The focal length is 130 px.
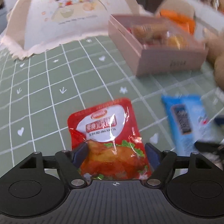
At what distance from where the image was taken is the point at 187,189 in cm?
4.8

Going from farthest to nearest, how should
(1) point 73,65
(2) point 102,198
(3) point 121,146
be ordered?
(1) point 73,65, (3) point 121,146, (2) point 102,198

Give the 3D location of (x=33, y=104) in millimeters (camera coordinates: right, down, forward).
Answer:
(-142, -14, 202)

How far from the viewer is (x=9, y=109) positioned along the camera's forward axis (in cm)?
19.4

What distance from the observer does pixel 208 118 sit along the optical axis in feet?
0.64

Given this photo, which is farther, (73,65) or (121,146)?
(73,65)

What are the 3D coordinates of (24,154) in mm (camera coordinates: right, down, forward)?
(-133, 64, 155)

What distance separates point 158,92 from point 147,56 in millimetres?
67

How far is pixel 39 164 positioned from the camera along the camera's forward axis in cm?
7.0

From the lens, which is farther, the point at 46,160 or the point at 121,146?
the point at 121,146

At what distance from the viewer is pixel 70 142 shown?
0.561 ft

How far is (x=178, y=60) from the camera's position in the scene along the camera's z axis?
0.732 feet

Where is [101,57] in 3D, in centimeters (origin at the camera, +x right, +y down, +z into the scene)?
(-2.5, -12.1, 26.7)

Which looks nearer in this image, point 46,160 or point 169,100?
point 46,160

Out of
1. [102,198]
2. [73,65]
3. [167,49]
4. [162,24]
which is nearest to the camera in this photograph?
[102,198]

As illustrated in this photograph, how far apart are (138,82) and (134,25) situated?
0.22 meters

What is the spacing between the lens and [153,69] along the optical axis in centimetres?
23.4

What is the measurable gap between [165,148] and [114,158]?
84mm

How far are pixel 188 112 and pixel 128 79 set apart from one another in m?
0.12

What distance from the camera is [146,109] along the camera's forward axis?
7.94 inches

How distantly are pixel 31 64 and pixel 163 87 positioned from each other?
12.20 inches

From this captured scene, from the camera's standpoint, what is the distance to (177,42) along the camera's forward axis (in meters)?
0.24

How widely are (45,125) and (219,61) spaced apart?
41.4 centimetres
